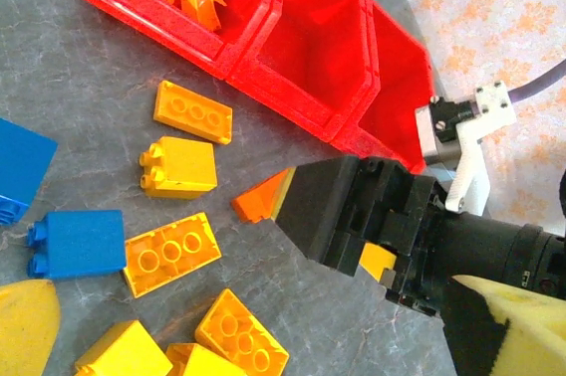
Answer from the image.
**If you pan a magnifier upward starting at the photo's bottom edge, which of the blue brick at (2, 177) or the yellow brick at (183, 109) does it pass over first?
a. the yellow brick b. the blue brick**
b

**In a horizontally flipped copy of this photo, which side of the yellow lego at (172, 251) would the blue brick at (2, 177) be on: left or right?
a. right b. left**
a

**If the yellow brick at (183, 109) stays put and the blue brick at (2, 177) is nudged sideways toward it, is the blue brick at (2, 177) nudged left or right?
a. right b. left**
a

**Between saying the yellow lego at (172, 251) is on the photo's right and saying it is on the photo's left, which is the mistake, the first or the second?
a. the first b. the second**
a

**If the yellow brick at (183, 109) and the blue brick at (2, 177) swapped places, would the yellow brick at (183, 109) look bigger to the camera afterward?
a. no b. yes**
b

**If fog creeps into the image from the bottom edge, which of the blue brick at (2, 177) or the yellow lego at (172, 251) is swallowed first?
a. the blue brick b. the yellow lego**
b

